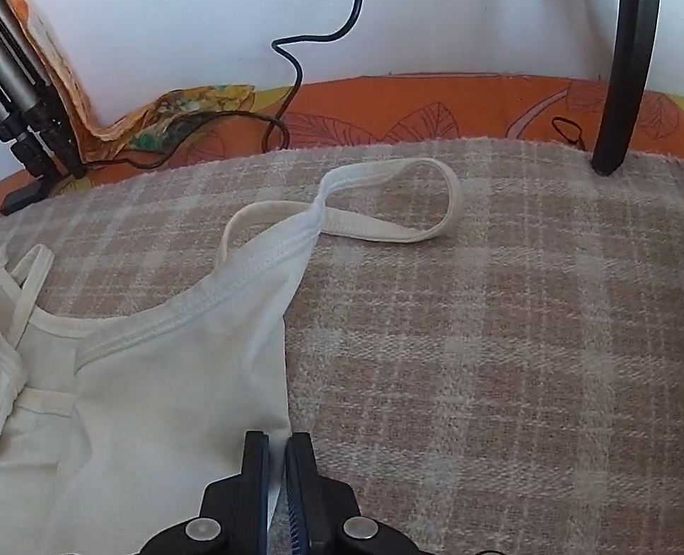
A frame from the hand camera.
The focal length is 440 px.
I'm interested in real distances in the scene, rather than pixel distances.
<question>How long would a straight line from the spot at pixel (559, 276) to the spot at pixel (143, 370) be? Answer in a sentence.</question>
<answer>The direct distance between the spot at pixel (559, 276) and the spot at pixel (143, 370) works out to 14.6 cm.</answer>
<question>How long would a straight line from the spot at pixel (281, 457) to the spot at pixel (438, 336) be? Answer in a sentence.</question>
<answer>The direct distance between the spot at pixel (281, 457) and the spot at pixel (438, 336) works out to 6.3 cm.</answer>
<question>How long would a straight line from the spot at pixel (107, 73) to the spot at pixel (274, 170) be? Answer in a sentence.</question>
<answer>The direct distance between the spot at pixel (107, 73) and the spot at pixel (274, 170) works out to 19.2 cm.</answer>
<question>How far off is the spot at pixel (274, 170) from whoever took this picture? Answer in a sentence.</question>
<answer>The distance from the camera to the spot at pixel (274, 170) comes out to 21.4 cm.</answer>
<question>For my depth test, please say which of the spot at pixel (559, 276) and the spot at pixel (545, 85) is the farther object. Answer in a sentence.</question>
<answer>Between the spot at pixel (559, 276) and the spot at pixel (545, 85), the object deeper in the scene is the spot at pixel (545, 85).</answer>
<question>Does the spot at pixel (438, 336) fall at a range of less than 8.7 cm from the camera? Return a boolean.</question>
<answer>False</answer>
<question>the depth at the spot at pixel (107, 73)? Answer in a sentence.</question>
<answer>The distance between the lens and the spot at pixel (107, 73) is 27.9 cm.</answer>
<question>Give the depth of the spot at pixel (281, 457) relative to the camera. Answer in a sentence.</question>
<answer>The distance from the camera to the spot at pixel (281, 457) comes out to 10.9 cm.</answer>
